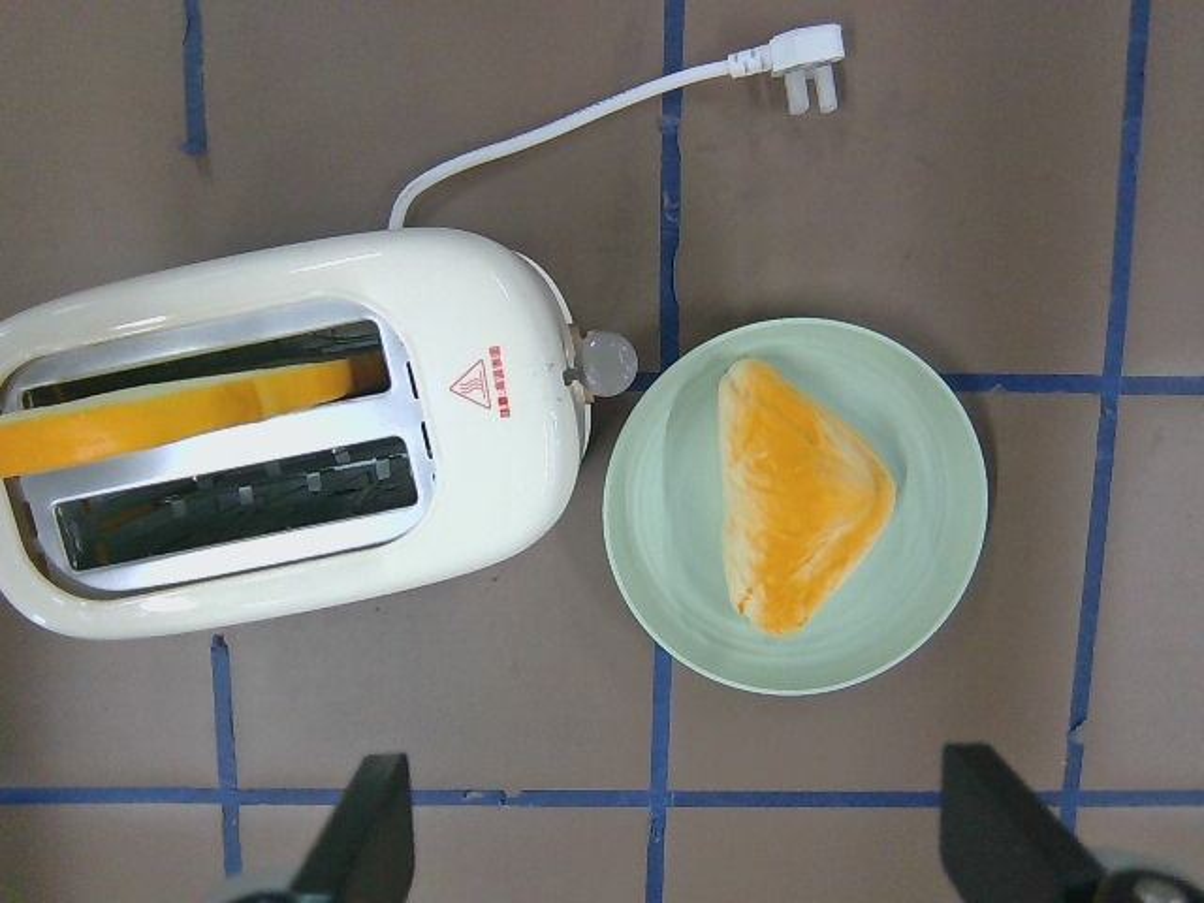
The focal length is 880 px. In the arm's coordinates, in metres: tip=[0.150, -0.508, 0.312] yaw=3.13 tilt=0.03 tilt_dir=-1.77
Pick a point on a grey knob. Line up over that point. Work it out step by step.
Grey knob: at (604, 358)
Going straight down, the gripper lands at: (627, 516)
Error right in the picture: about -0.010 m
Error up in the picture: about 0.079 m
Picture right, in the arm's axes = (cos(yaw), sin(yaw)) = (cos(3.13), sin(3.13)) = (-1.000, 0.012)
Picture up, in the arm's axes = (-sin(yaw), cos(yaw)) = (-0.012, -1.000)
Move = error right * picture right + error up * picture up = -0.010 * (-1.000, 0.012) + 0.079 * (-0.012, -1.000) = (0.009, -0.079) m
Goal = tip + move = (0.150, -0.508) + (0.009, -0.079) = (0.159, -0.587) m
Length of the move = sqrt(0.009^2 + (-0.079)^2) = 0.080 m
Lined up already (within 0.02 m)? 0.080 >= 0.02, so no
